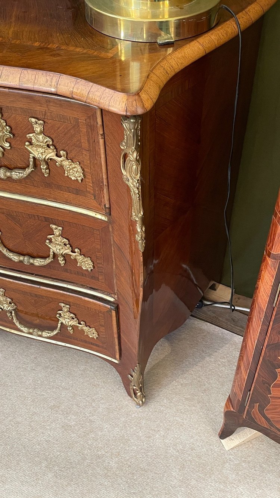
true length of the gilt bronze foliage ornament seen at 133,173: 0.3m
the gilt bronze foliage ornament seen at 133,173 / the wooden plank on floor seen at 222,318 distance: 0.9m
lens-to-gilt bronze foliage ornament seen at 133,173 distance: 1.5m
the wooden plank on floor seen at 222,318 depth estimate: 2.2m
